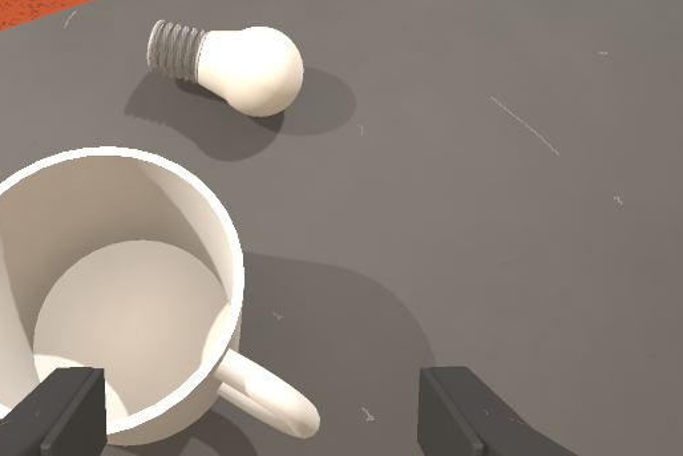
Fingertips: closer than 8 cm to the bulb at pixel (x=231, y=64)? No.
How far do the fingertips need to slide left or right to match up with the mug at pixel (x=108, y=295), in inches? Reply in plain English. Laterally, the mug at pixel (x=108, y=295) lies away from the gripper tips by 2.6 in left.
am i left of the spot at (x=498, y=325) Yes.
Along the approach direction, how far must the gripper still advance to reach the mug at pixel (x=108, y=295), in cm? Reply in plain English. Along the tool axis, the mug at pixel (x=108, y=295) sits beyond the tool tip by 12.0 cm.
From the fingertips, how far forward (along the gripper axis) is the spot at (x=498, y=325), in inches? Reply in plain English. For the fingertips to be even with the spot at (x=498, y=325), the arm must advance 5.0 in.
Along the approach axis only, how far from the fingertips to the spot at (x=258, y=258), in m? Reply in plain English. Moving straight along its axis, the tool tip reaches the level of the spot at (x=258, y=258) after 0.137 m.
